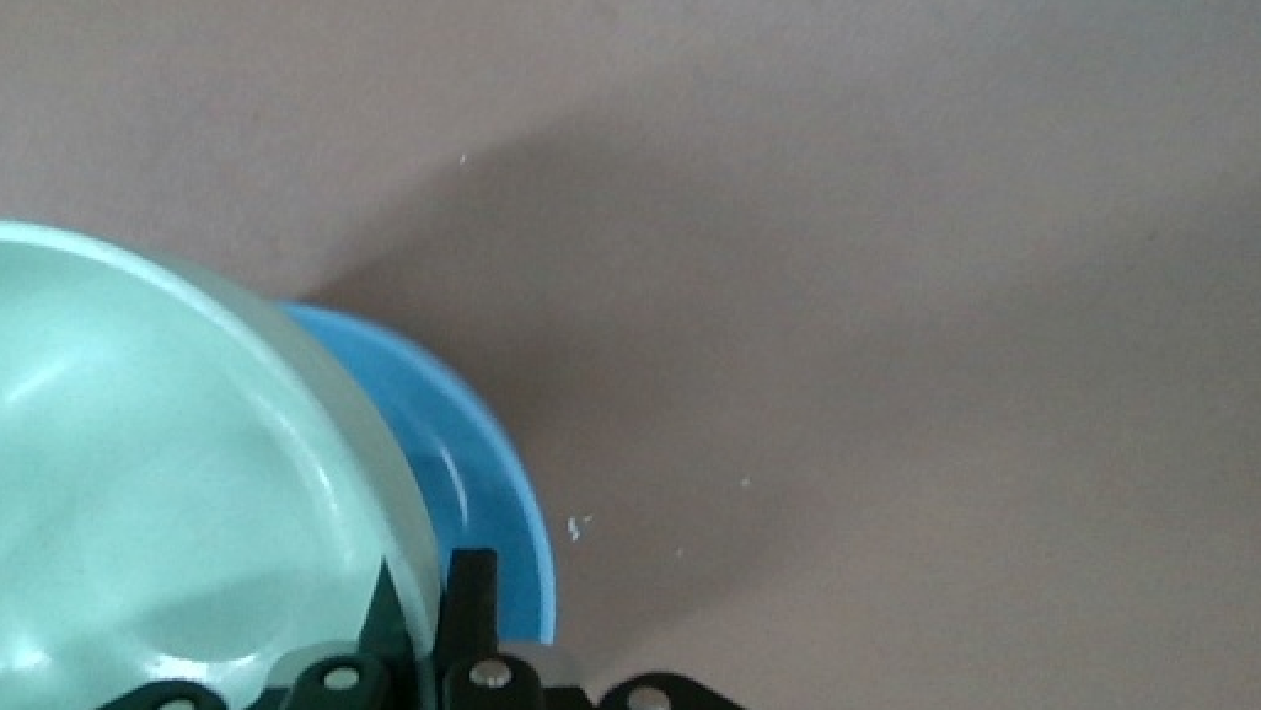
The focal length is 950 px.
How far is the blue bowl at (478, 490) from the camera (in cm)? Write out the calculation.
Physical span ≈ 8.9 cm
Edges: (363, 320), (554, 629)
Span in the image = √((554 − 363)² + (629 − 320)²) = 363 px
Distance = focal length × physical span / span in the image = 950 × 8.9 / 363 = 23.3 cm
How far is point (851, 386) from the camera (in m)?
0.244
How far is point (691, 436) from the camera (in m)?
0.251
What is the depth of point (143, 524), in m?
0.202
